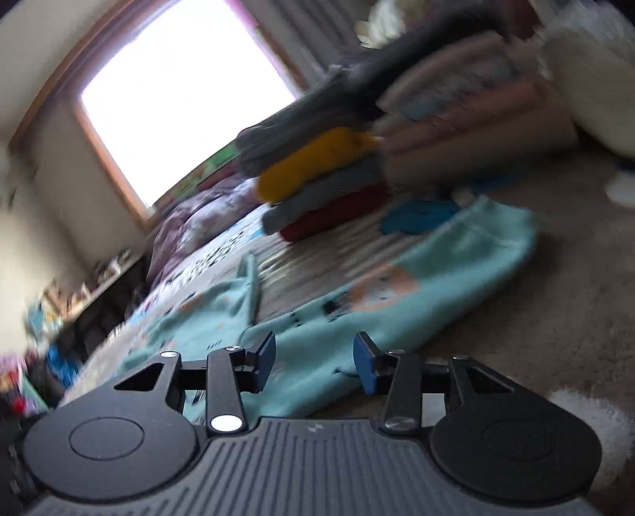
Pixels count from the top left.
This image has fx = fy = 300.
Q1. How far is the spot at (260, 35) from where the picture was taken in cm? Number only.
A1. 141

Q2. Out of the spot at (327, 24) and the spot at (503, 348), which is closer in?
A2. spot at (503, 348)

Q3. Check which of the spot at (229, 230) and the spot at (437, 77) is farther from the camera.
A3. spot at (229, 230)

Q4. How far is the spot at (451, 354) from where the picture was taken in cm? Number only.
A4. 15

Q5. what depth is the spot at (521, 289) at
In cm, please. Number only.
A5. 14

Q6. In three-dimensional space, how far apart are the spot at (327, 24) and the spot at (521, 289) in cm? Number only.
A6. 188

